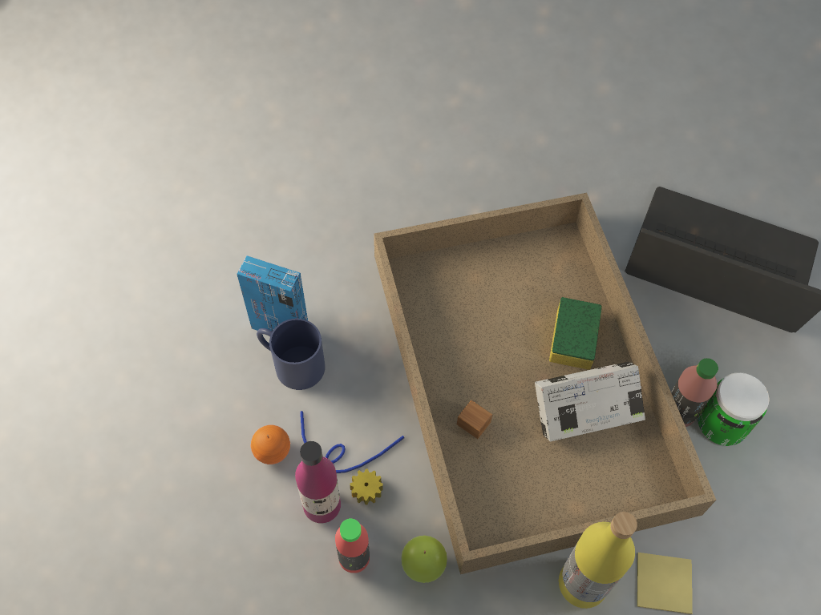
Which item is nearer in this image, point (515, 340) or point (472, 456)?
point (472, 456)

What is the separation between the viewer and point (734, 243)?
174.7cm

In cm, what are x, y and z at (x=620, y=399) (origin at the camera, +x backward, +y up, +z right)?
(-152.9, -15.1, 34.2)

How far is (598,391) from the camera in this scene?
1521 mm

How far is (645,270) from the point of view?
65.76 inches

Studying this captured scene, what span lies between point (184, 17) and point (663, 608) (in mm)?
1527

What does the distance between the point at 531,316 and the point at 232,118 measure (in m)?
0.736

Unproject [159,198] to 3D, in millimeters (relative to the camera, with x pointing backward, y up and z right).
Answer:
(-1792, 207, -478)

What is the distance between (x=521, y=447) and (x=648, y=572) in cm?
27.4

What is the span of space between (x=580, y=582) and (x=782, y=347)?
61.6 centimetres

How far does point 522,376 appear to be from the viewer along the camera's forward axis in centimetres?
161.1

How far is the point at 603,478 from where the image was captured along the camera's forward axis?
1521mm

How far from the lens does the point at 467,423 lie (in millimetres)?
1529

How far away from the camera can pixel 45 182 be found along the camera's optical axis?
180.8cm

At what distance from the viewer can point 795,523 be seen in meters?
1.491

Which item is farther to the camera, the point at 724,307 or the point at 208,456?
the point at 724,307

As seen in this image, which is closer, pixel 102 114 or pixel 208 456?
pixel 208 456

